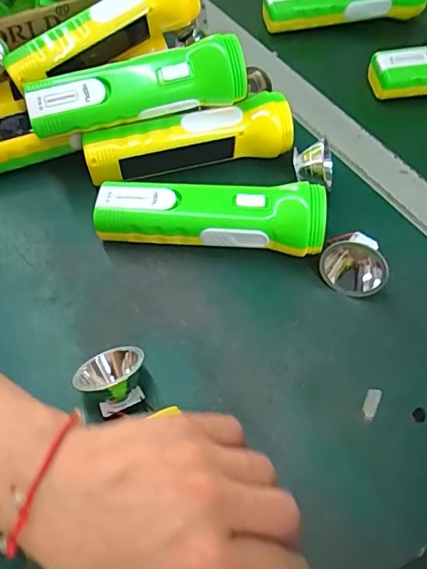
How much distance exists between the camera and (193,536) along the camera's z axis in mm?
212

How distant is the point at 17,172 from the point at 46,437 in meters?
0.267

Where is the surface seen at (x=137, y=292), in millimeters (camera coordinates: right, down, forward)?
(-55, 6, 367)

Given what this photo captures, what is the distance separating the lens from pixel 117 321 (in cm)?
35.6

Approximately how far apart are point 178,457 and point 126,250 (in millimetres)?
191

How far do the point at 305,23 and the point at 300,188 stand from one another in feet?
0.935

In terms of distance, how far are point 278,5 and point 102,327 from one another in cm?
40.0

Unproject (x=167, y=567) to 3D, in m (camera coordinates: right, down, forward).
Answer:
(-0.018, 0.111, 0.210)

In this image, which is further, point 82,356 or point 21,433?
point 82,356

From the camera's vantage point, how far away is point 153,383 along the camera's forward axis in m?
0.333

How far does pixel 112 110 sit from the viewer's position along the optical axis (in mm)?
378

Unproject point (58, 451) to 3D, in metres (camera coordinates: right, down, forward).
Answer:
(-0.068, 0.072, 0.224)

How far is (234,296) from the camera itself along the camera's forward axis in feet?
1.214

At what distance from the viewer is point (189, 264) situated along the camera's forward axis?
1.247 feet

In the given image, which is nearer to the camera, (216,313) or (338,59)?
(216,313)

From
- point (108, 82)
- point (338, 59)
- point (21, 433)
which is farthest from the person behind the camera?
point (338, 59)

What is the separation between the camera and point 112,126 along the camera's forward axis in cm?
39.4

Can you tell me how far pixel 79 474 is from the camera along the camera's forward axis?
218 mm

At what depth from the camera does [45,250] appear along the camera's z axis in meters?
0.385

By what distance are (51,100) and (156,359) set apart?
0.206 meters

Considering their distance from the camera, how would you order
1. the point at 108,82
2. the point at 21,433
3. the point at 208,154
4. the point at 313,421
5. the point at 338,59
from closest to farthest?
the point at 21,433, the point at 313,421, the point at 108,82, the point at 208,154, the point at 338,59

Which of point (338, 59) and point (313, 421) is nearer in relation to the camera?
point (313, 421)

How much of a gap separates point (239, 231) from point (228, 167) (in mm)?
92
